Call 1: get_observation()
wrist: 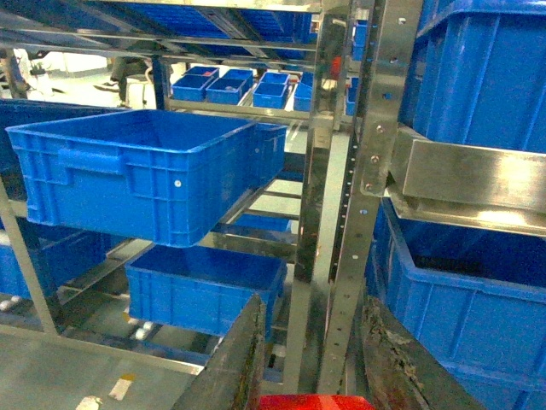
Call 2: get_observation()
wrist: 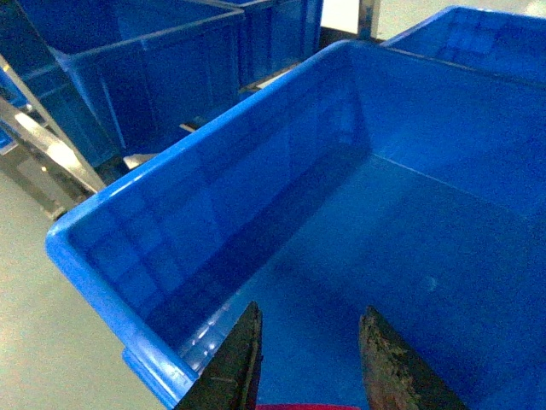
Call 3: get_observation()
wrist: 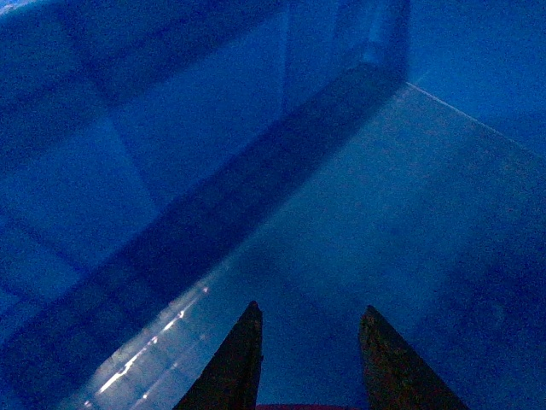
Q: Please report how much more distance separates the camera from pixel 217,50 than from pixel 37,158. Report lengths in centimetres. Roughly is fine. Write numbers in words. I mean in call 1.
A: thirty-nine centimetres
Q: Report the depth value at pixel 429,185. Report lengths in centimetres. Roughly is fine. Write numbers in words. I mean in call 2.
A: forty-seven centimetres
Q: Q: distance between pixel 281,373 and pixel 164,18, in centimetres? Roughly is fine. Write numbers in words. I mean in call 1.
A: eighty-nine centimetres
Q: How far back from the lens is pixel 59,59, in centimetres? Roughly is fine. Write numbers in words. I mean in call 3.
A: thirteen centimetres
